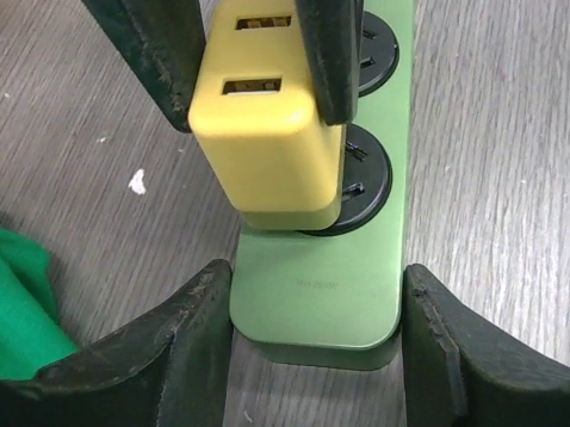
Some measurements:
the yellow plug width across: 0.024 metres.
real length of the yellow plug: 0.055 metres.
depth reading for the green strip at pixel (314, 283): 0.133 metres.
the yellow plug depth: 0.100 metres.
